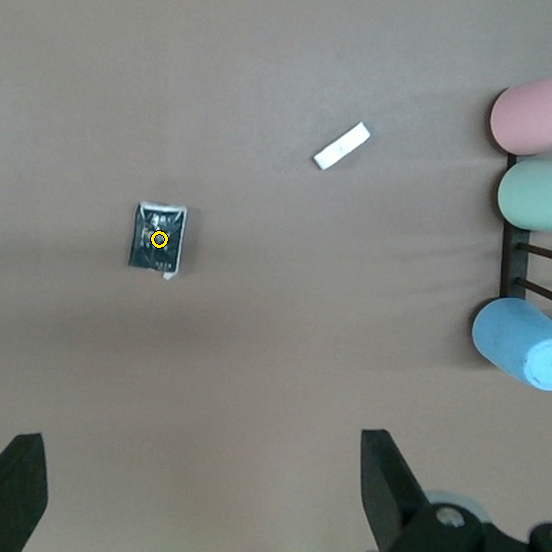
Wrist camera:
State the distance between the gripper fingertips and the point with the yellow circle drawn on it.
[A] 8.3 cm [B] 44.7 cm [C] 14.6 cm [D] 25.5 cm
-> B
